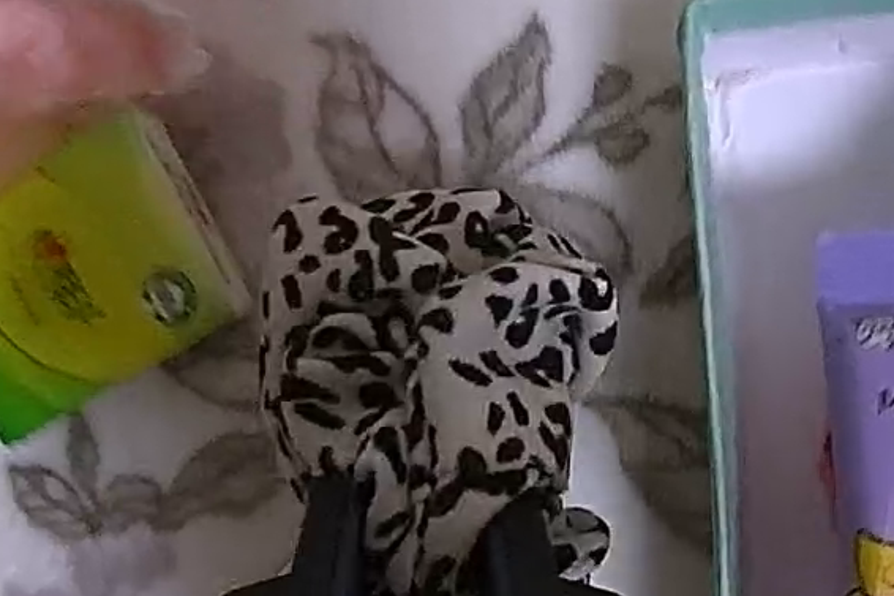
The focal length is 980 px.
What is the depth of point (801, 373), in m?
0.16
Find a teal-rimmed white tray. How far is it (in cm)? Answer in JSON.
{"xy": [774, 323], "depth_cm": 16.2}
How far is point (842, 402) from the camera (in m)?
0.13
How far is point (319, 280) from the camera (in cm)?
14.1
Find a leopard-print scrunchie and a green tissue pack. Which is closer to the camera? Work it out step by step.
Leopard-print scrunchie: pixel (430, 337), depth ≈ 12.4 cm
Green tissue pack: pixel (75, 299), depth ≈ 18.5 cm
Depths: 12.4 < 18.5
Closer: leopard-print scrunchie
